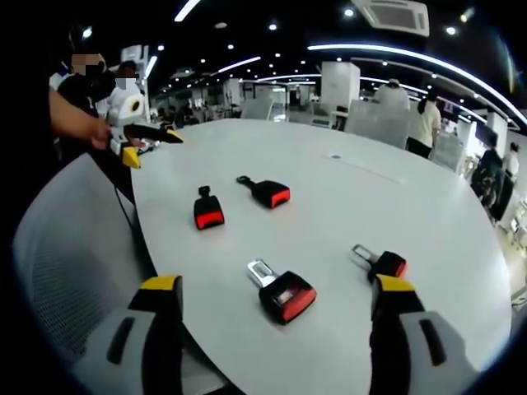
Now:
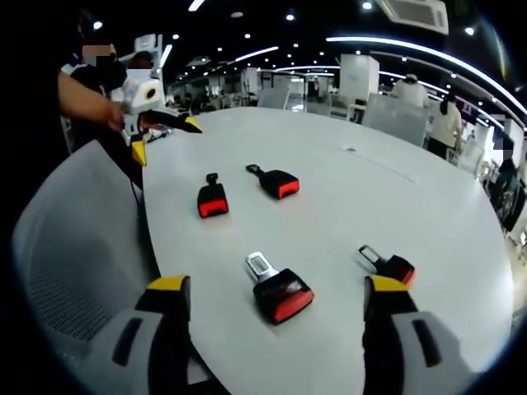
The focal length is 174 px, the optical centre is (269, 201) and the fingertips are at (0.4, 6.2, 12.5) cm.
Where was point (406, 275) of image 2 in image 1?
[398, 268]
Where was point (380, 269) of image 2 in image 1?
[375, 266]
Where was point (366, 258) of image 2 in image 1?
[360, 257]
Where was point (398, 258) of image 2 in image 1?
[389, 254]
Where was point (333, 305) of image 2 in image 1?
[334, 302]
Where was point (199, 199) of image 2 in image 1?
[195, 212]
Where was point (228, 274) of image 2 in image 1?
[231, 281]
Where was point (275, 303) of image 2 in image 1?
[283, 304]
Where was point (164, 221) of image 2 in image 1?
[160, 235]
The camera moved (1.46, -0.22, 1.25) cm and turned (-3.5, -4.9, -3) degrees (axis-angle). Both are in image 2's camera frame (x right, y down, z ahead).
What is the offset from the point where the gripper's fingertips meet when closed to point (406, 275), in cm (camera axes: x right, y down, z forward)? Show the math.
In image 1: (398, 268)
Lens distortion: too large to triangulate
Estimated depth ≈ 13.9 cm
Right of the camera ≈ 15.7 cm
Down from the camera ≈ 8.5 cm
Offset = (right, down, depth) - fingertips = (15.7, 8.5, 13.9) - (0.4, 6.2, 12.5) = (15.3, 2.3, 1.4) cm
Between the fingers? no
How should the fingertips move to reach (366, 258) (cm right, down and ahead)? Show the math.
In image 1: (360, 257)
Lens distortion: too large to triangulate
Estimated depth ≈ 18.9 cm
Right of the camera ≈ 12.5 cm
Down from the camera ≈ 7.4 cm
Offset = (right, down, depth) - fingertips = (12.5, 7.4, 18.9) - (0.4, 6.2, 12.5) = (12.1, 1.2, 6.4) cm
Between the fingers? no
